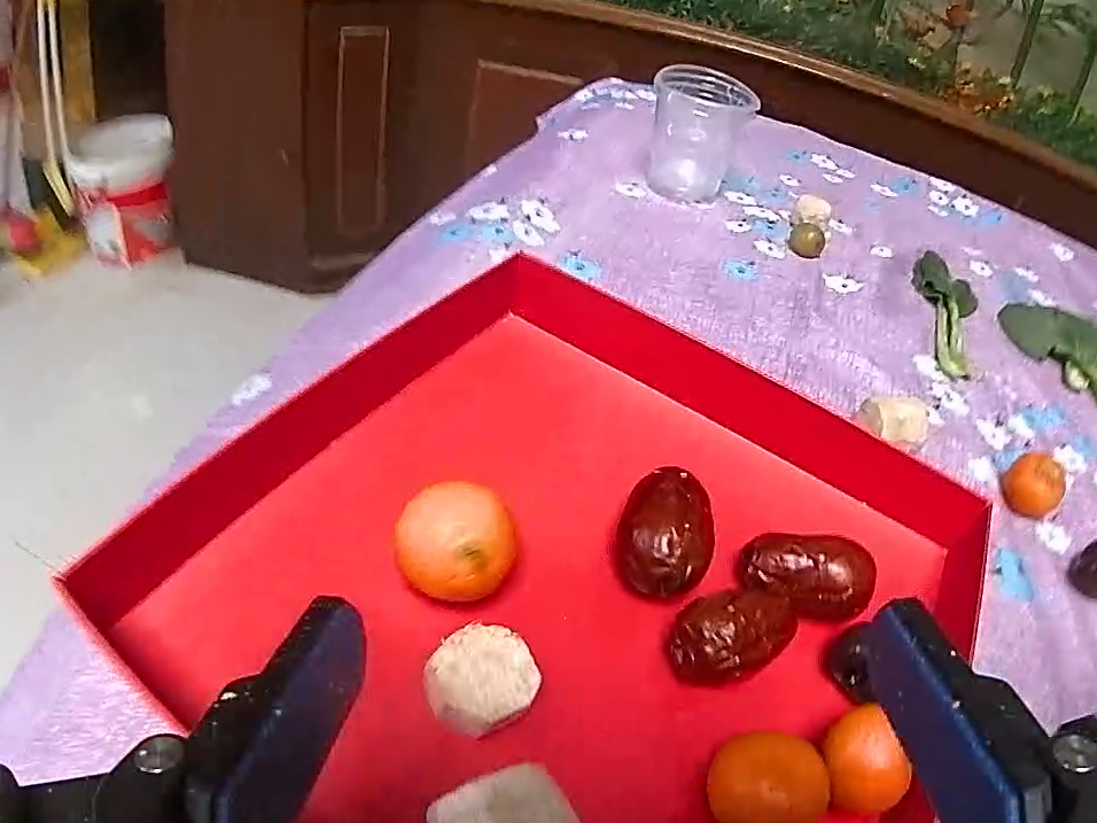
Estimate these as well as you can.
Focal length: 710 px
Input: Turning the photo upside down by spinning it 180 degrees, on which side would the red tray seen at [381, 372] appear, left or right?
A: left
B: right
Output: B
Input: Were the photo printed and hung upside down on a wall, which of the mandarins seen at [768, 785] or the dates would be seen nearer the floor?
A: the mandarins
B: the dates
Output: B
